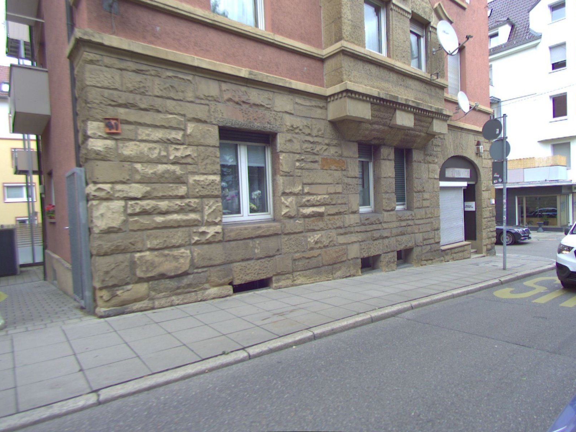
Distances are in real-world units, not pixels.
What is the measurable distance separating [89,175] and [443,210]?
10.2 m

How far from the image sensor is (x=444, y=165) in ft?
37.5

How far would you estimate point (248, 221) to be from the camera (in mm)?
7004

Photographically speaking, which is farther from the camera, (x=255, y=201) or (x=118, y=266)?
(x=255, y=201)

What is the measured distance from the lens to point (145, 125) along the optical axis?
219 inches

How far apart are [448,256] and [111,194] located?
9.87m

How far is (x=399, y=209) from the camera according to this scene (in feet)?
32.5

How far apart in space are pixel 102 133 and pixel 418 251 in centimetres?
843

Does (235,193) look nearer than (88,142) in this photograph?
No

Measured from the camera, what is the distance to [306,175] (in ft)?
24.9

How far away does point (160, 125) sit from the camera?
5711 mm

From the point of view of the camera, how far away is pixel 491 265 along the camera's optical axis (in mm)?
10179

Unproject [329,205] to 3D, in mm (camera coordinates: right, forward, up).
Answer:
(952, 8025, 220)

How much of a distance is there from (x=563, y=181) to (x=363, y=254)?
2018 cm

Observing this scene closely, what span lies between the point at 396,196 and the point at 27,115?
9558mm

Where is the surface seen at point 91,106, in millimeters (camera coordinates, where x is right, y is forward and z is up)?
(-2748, 5127, 1473)

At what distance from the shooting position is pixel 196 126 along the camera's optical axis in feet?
19.8

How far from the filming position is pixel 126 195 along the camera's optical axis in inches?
213

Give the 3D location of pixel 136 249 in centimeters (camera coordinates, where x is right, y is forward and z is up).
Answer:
(-228, 551, -48)

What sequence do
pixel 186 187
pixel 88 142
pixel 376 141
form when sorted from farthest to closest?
pixel 376 141, pixel 186 187, pixel 88 142

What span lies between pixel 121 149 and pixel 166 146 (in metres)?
0.66

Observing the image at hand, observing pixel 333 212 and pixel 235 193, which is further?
pixel 333 212

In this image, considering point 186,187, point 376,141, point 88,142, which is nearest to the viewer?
point 88,142
